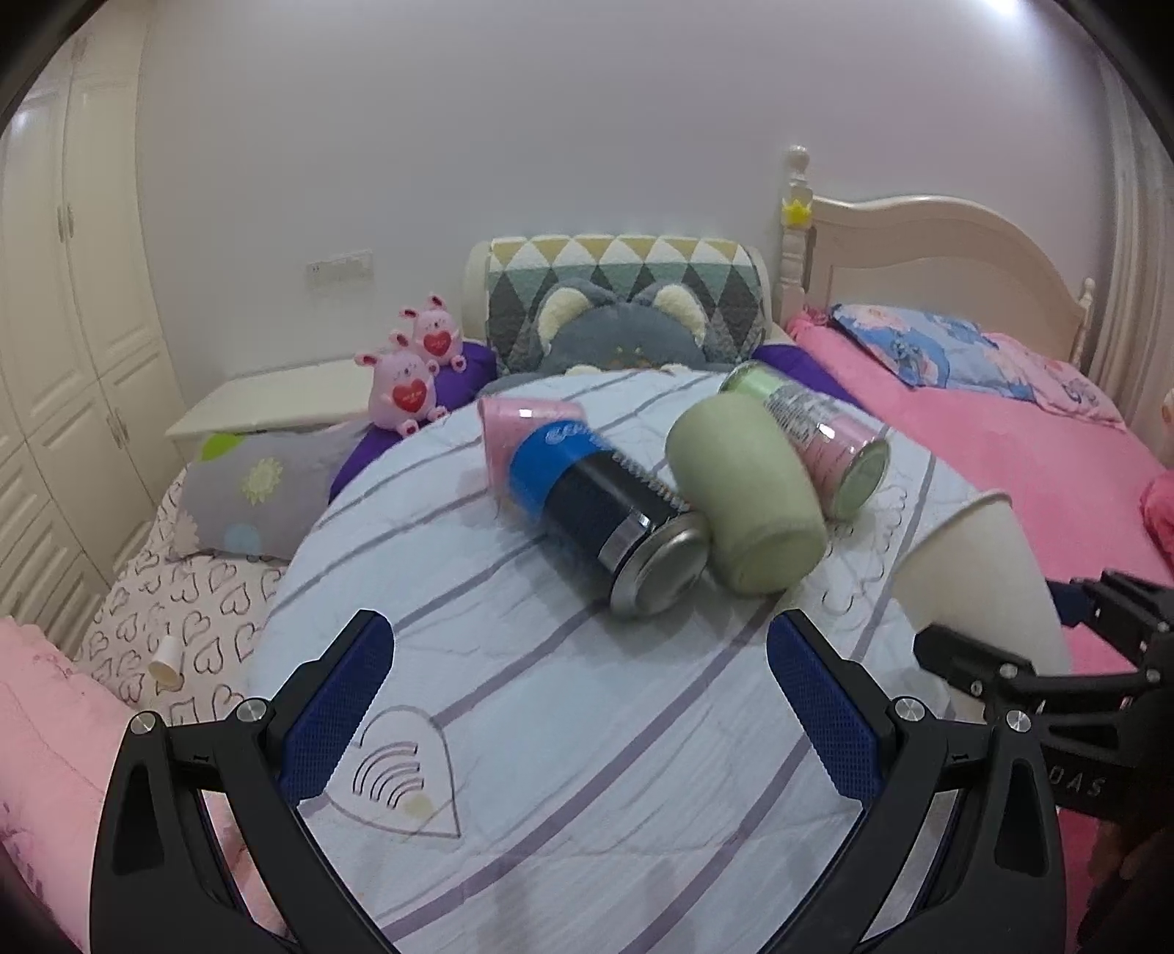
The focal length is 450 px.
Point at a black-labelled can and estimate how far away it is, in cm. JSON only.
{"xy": [625, 518], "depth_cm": 20.3}
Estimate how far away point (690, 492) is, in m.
0.248
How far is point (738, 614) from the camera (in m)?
0.223
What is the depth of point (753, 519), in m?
0.207
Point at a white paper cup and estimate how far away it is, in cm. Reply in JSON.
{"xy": [943, 574], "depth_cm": 12.2}
